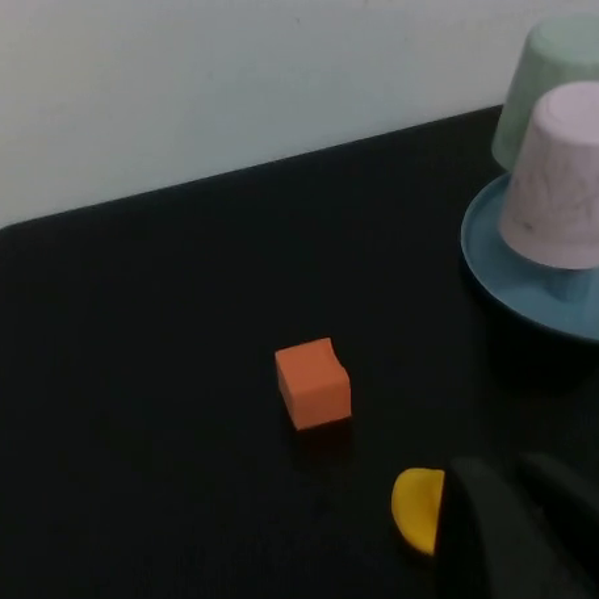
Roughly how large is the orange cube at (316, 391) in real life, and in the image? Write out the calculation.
Actual size ≈ 5.3 cm
Endpoints: (303, 345), (325, 423)
Apparent size = √((325 - 303)² + (423 - 345)²) = 81 px
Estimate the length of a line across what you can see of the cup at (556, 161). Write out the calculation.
Actual size ≈ 10.9 cm
Endpoints: (556, 88), (556, 267)
Apparent size = 267 - 88 = 179 px
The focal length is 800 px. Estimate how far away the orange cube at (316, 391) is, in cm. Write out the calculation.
Distance from the camera = focal length × actual size / apparent size = 800 × 5.3 / 81 = 52.3 cm
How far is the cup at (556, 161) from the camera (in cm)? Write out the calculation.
Distance from the camera = focal length × actual size / apparent size = 800 × 10.9 / 179 = 48.7 cm
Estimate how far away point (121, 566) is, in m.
0.47
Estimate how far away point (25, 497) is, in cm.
51.4
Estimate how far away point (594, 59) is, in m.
0.49
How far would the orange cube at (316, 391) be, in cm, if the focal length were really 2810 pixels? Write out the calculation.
Distance from the camera = focal length × actual size / apparent size = 2810 × 5.3 / 81 = 183.9 cm
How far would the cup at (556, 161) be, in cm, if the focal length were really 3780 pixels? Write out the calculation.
Distance from the camera = focal length × actual size / apparent size = 3780 × 10.9 / 179 = 230.2 cm
